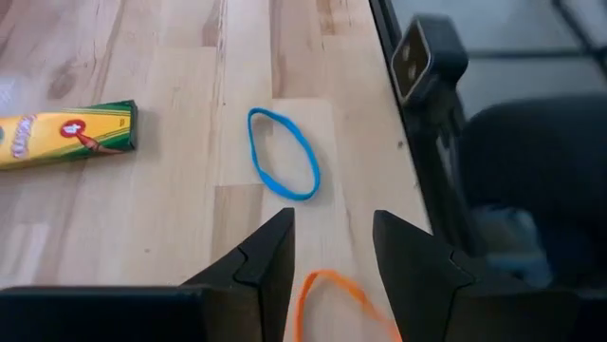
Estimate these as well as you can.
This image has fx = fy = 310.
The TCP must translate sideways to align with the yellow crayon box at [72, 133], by 6.3 inches left.
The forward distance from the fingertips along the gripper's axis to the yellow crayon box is 3.7 inches.
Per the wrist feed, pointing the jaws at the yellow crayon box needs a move up.
